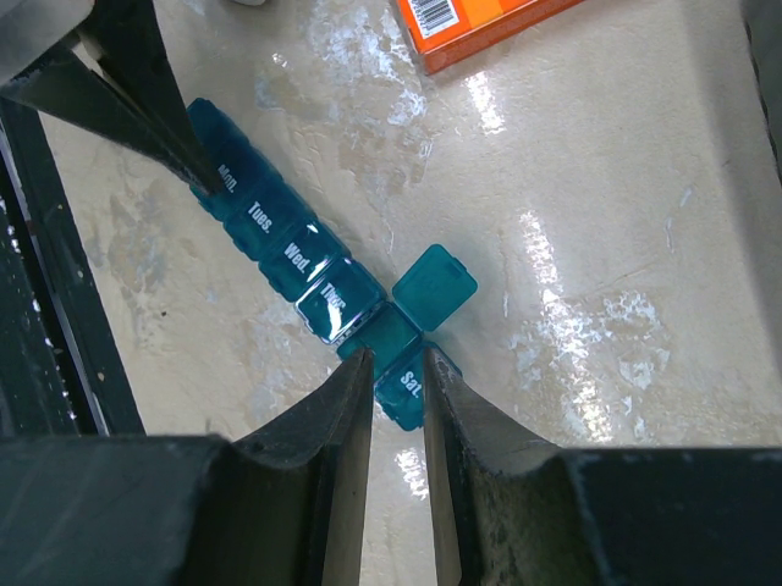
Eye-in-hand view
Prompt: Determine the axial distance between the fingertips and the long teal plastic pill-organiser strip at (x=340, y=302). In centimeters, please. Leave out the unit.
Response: 6.9

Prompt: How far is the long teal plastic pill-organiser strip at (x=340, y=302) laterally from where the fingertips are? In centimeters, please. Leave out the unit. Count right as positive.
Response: -2.8

